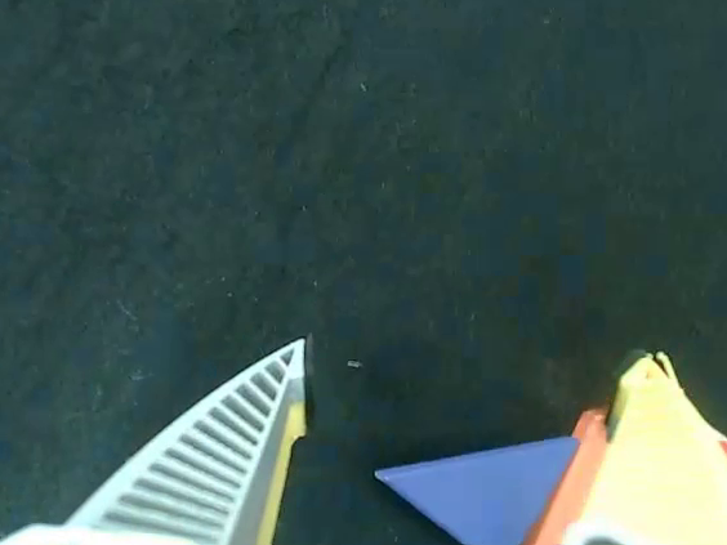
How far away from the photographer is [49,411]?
0.528ft

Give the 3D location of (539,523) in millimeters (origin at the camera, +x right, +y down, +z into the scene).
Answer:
(53, 76, 180)

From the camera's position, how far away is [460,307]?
0.632 ft

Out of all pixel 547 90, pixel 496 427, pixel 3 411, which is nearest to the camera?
pixel 3 411

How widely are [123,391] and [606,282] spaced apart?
0.160m

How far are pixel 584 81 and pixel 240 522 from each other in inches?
7.76

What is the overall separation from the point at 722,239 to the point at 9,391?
0.240m

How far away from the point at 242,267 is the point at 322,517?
78 mm

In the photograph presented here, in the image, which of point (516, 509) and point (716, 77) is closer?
point (516, 509)

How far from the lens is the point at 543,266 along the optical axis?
20.2 cm

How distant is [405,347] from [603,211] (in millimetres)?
88

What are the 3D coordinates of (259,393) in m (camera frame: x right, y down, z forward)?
(-0.019, 0.022, 0.105)

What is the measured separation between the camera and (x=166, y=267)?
0.174m

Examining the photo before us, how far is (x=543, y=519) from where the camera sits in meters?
0.180

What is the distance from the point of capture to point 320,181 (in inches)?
7.44

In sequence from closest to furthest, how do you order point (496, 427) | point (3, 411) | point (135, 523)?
point (135, 523) < point (3, 411) < point (496, 427)

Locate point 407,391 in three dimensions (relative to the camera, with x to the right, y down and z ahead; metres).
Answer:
(0.014, 0.037, 0.184)

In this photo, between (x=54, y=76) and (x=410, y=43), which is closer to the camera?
(x=54, y=76)

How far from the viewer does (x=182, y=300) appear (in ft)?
0.568

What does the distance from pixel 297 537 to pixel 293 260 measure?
0.081m

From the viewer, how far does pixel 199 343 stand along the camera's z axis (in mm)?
172

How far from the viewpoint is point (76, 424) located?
0.162 meters

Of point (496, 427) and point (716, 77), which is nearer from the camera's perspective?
point (496, 427)
